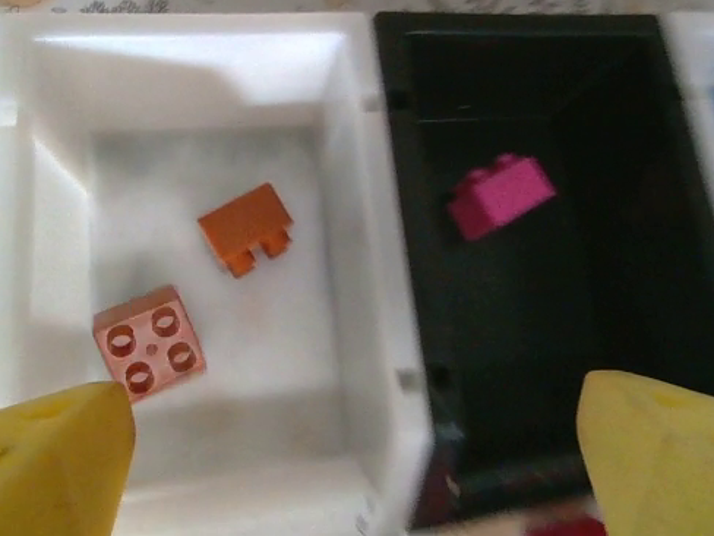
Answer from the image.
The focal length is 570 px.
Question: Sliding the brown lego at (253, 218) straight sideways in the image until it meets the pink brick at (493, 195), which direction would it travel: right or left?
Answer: right

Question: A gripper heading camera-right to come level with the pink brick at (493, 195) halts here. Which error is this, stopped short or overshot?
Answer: stopped short

